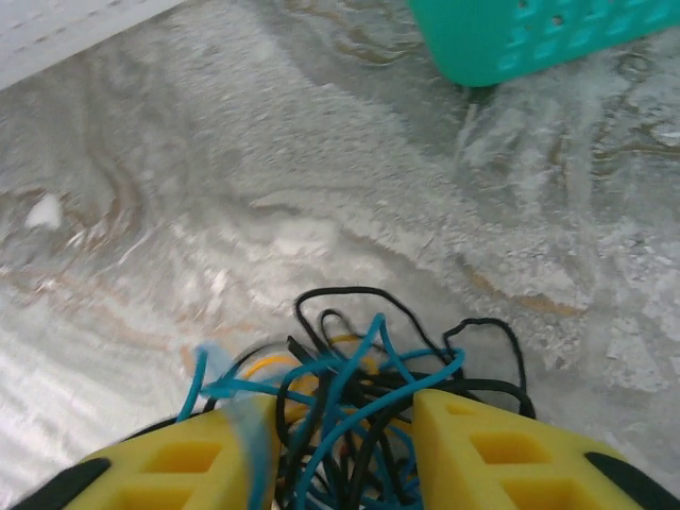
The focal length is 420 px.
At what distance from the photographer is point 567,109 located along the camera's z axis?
0.138 metres

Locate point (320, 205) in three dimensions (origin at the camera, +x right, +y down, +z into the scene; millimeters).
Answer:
(-8, -18, 154)

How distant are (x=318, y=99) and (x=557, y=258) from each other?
10.7cm

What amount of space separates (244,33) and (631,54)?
15.5cm

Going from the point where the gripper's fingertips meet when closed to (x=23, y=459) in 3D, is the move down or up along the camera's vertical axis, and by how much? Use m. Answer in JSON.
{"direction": "down", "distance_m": 0.043}

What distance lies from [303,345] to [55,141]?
0.170 metres

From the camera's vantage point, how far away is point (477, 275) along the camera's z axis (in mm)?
131

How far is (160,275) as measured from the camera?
16.5 centimetres

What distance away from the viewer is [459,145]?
0.145 meters

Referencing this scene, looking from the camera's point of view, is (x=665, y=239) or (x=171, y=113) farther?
(x=171, y=113)

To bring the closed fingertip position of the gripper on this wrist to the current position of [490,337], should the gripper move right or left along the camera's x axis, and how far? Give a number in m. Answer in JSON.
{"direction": "right", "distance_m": 0.044}

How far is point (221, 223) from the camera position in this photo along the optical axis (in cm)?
16.4

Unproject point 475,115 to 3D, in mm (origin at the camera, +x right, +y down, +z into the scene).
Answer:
(48, -50, 147)

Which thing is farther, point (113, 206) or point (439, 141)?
point (113, 206)

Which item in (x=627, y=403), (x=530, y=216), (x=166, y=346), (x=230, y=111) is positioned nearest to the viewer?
(x=627, y=403)

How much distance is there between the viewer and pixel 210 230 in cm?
16.4

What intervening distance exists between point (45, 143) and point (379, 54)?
172mm

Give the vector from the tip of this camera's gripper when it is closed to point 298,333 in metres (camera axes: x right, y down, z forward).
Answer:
(-0.016, -0.009, 0.049)

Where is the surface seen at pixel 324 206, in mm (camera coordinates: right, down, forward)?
(-6, -18, 153)

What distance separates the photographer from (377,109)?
158mm

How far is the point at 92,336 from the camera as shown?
166 millimetres

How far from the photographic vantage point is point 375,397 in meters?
0.118

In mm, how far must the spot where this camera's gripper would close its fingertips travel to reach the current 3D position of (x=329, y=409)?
18

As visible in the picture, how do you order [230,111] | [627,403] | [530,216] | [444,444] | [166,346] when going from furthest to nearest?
1. [230,111]
2. [166,346]
3. [530,216]
4. [627,403]
5. [444,444]

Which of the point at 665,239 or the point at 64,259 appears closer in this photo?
the point at 665,239

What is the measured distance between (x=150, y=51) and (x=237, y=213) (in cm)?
10.9

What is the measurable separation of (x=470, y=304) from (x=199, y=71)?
0.520ft
